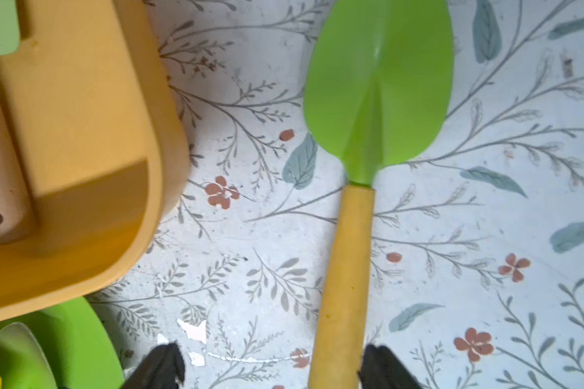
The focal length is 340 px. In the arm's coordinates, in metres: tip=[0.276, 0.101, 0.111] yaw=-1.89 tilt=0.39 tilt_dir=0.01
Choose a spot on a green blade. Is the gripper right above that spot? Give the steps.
Green blade: at (66, 346)
Going straight down, the gripper lands at: (299, 243)
Error right in the image ~ -0.150 m
Error up in the image ~ -0.071 m
Image right, in the arm's axes = (cos(yaw), sin(yaw)) = (cos(-1.89), sin(-1.89)) = (-0.314, -0.949)
Image up, in the arm's axes = (-sin(yaw), cos(yaw)) = (0.949, -0.314)
Move = error right * image right + error up * image up = -0.150 * (-0.314, -0.949) + (-0.071) * (0.949, -0.314) = (-0.020, 0.165) m
Target = tip + move = (0.276, 0.101) + (-0.020, 0.165) = (0.256, 0.266) m
Length of the move = sqrt((-0.020)**2 + 0.165**2) = 0.166 m
Lined up (within 0.02 m)? 0.166 >= 0.02, so no
